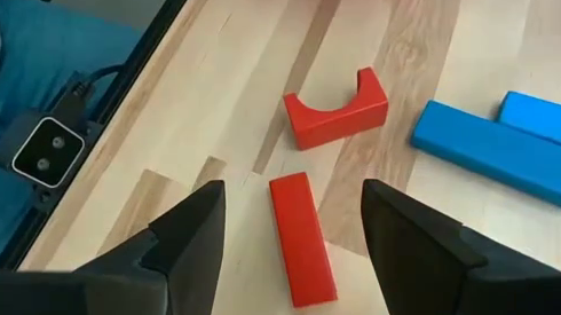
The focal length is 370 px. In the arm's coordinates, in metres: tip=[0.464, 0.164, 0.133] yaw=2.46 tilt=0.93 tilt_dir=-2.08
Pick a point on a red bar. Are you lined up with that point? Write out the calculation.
Red bar: at (302, 237)
Spot straight below the gripper: (323, 272)
Offset right in the picture ≈ -0.011 m
Offset up in the picture ≈ 0.020 m
Picture right, in the arm's axes = (cos(yaw), sin(yaw)) = (cos(2.46), sin(2.46)) = (-0.777, 0.630)
Picture up, in the arm's axes = (-sin(yaw), cos(yaw)) = (-0.630, -0.777)
Move = offset right · picture right + offset up · picture up = -0.011 · (-0.777, 0.630) + 0.020 · (-0.630, -0.777) = (-0.004, -0.022) m
New position = tip + move = (0.464, 0.164) + (-0.004, -0.022) = (0.460, 0.142) m
Distance to move = √((-0.004)² + (-0.022)²) = 0.022 m
Lined up (within 0.02 m)? 0.022 ≥ 0.02, so no
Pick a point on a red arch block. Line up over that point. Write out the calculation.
Red arch block: at (334, 116)
Spot straight below the gripper: (323, 272)
Offset right in the picture ≈ 0.016 m
Offset up in the picture ≈ 0.088 m
Picture right, in the arm's axes = (cos(yaw), sin(yaw)) = (cos(2.46), sin(2.46)) = (-0.777, 0.630)
Picture up, in the arm's axes = (-sin(yaw), cos(yaw)) = (-0.630, -0.777)
Move = offset right · picture right + offset up · picture up = 0.016 · (-0.777, 0.630) + 0.088 · (-0.630, -0.777) = (-0.068, -0.058) m
New position = tip + move = (0.464, 0.164) + (-0.068, -0.058) = (0.396, 0.106) m
Distance to move = √((-0.068)² + (-0.058)²) = 0.089 m
Already lined up (within 0.02 m)? 0.089 ≥ 0.02, so no
